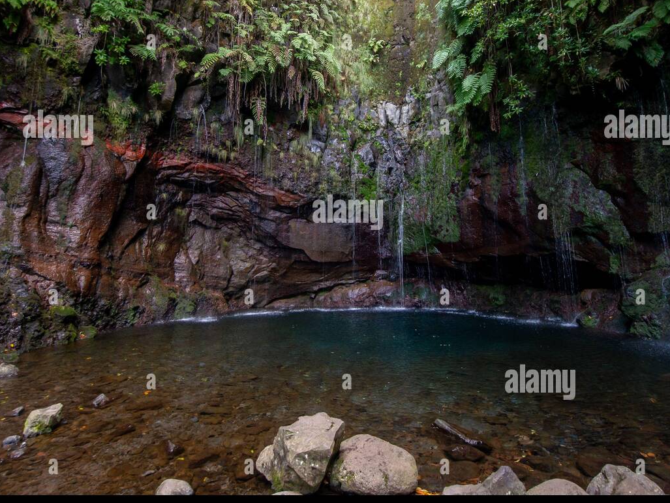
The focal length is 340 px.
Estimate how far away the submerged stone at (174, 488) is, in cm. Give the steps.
Edge pixels: (154, 491), (194, 491)
Physical size ~ 32.2 cm
Apparent size = 194 - 154 = 40 px
Depth = focal length * physical size / apparent size = 340 * 32.2 / 40 = 273.7 cm
